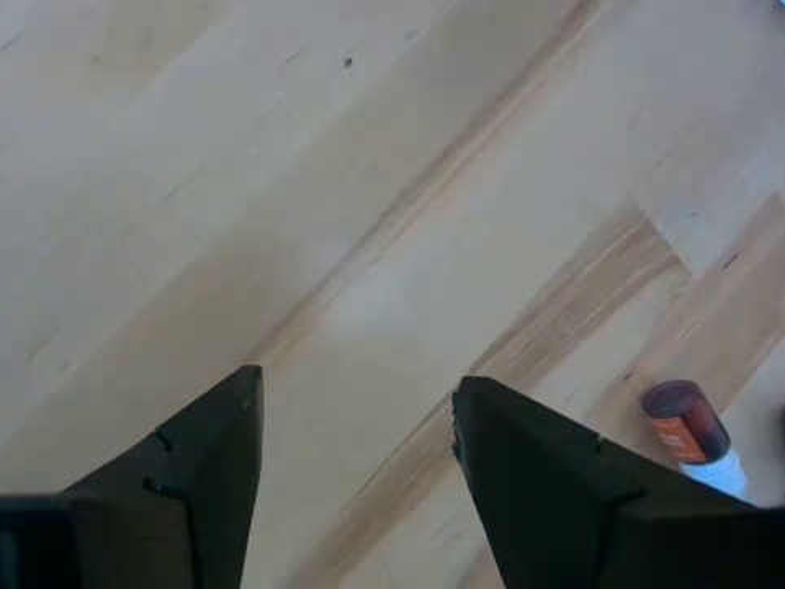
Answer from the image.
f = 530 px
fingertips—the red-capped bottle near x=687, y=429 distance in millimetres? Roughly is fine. 132 mm
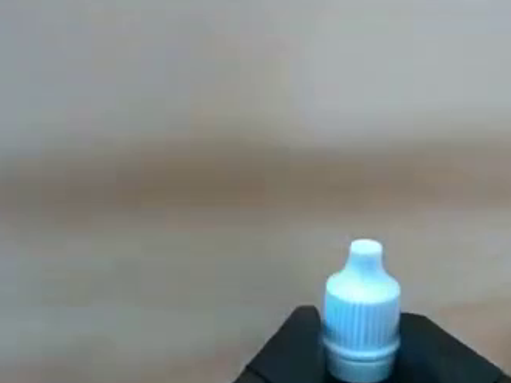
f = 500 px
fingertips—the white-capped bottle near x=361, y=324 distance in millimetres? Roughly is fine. 26 mm
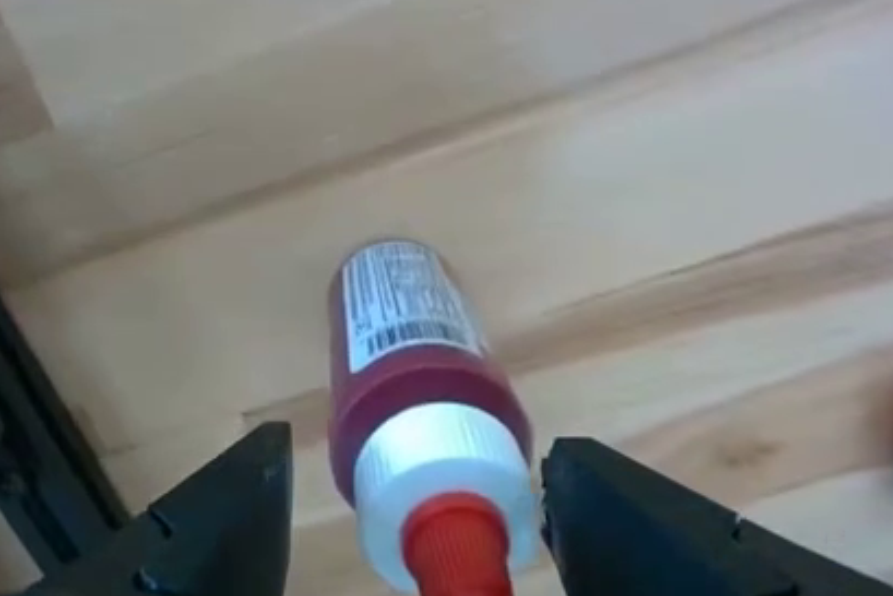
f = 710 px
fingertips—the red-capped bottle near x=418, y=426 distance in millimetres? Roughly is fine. 13 mm
